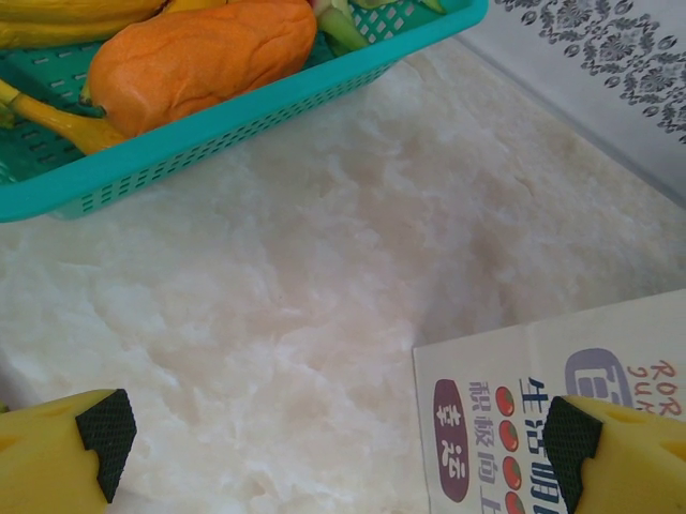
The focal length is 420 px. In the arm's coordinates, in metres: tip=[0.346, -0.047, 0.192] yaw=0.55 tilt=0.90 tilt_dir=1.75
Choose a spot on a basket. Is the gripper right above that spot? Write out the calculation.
Basket: at (46, 177)
Spot straight below the gripper: (212, 416)
Gap right in the image ≈ -0.085 m
Gap up in the image ≈ 0.081 m
Image right, in the arm's axes = (cos(yaw), sin(yaw)) = (cos(0.55), sin(0.55)) = (0.853, 0.523)
Image up, in the arm's axes = (-sin(yaw), cos(yaw)) = (-0.523, 0.853)
Move = gap right × image right + gap up × image up = -0.085 × (0.853, 0.523) + 0.081 × (-0.523, 0.853) = (-0.115, 0.025) m
Goal = tip + move = (0.346, -0.047) + (-0.115, 0.025) = (0.231, -0.022) m
Distance to move = √((-0.115)² + 0.025²) = 0.118 m
Lined up (within 0.02 m)? 0.118 ≥ 0.02, so no
